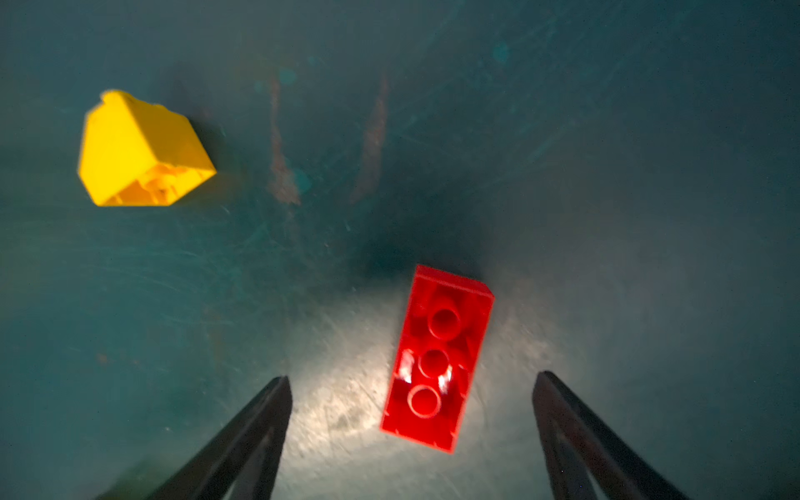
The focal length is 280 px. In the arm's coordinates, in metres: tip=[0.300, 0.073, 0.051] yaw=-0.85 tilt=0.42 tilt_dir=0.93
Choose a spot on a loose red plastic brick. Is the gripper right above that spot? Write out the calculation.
Loose red plastic brick: pixel (436, 359)
Where the gripper would land: (402, 358)
Offset right in the picture ≈ 0.014 m
Offset up in the picture ≈ 0.000 m
Picture right, in the arm's axes = (cos(yaw), sin(yaw)) = (cos(-0.85), sin(-0.85)) = (0.660, -0.751)
Picture up, in the arm's axes = (-sin(yaw), cos(yaw)) = (0.751, 0.660)
Move = offset right × picture right + offset up × picture up = 0.014 × (0.660, -0.751) + 0.000 × (0.751, 0.660) = (0.009, -0.011) m
Target = tip + move = (0.300, 0.073) + (0.009, -0.011) = (0.309, 0.062) m
Length of the move = √(0.009² + (-0.011)²) = 0.014 m
Lined up (within 0.02 m)? 0.014 < 0.02, so yes
